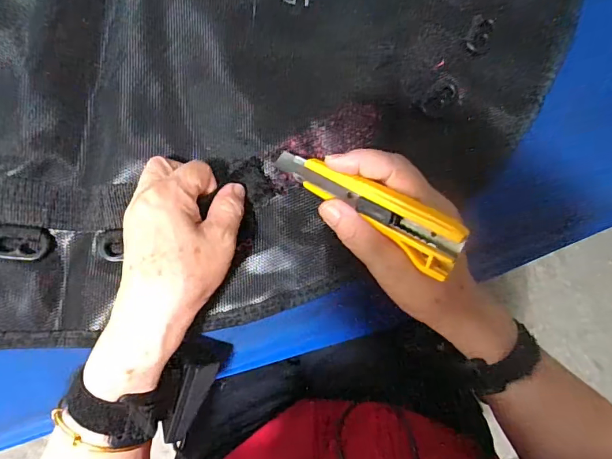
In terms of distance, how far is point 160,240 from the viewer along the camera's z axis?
26.2 centimetres

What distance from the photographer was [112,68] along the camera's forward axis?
1.181 ft

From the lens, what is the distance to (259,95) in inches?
14.25

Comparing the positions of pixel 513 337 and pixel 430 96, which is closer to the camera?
pixel 513 337

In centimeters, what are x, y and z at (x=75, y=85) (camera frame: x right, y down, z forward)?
(-19.7, -12.4, 35.6)

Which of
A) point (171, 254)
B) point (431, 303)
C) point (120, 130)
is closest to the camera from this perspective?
point (171, 254)

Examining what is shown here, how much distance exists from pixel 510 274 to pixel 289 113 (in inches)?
39.70

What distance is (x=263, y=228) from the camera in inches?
13.66

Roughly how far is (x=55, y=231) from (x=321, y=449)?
11.73 inches

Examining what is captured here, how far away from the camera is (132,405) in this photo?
0.849ft

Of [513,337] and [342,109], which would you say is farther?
[342,109]

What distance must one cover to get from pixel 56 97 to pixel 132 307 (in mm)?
210

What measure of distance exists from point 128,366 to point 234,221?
0.116 metres

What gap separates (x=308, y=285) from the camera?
34.8cm

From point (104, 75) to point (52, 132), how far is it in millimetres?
65

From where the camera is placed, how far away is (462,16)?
0.389 metres

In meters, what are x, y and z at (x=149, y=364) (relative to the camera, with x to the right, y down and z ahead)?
(-0.095, 0.082, 0.253)

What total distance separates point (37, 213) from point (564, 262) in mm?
1163

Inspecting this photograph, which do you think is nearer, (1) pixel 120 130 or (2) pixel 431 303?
(2) pixel 431 303

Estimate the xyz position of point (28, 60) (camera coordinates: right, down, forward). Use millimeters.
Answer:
(-235, -143, 353)

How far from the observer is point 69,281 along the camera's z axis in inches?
13.11

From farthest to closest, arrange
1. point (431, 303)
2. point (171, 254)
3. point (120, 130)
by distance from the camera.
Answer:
point (120, 130)
point (431, 303)
point (171, 254)

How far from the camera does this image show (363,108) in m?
0.367
